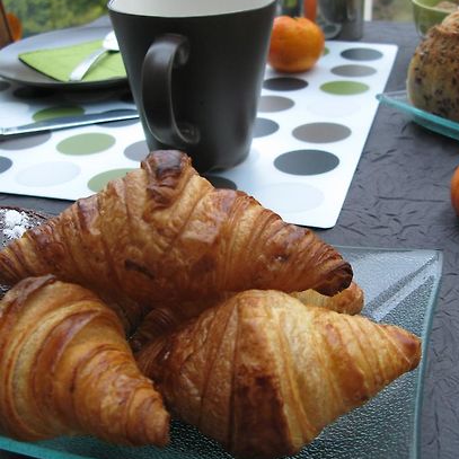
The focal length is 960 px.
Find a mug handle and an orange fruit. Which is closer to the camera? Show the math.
Mug handle: at (161, 84), depth ≈ 61.0 cm
Orange fruit: at (294, 44), depth ≈ 86.6 cm
Comparison: 61.0 < 86.6
Answer: mug handle
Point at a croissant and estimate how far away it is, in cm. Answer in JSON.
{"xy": [274, 369], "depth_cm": 45.3}
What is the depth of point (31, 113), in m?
0.810
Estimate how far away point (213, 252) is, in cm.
48.0
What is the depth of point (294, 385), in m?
0.456
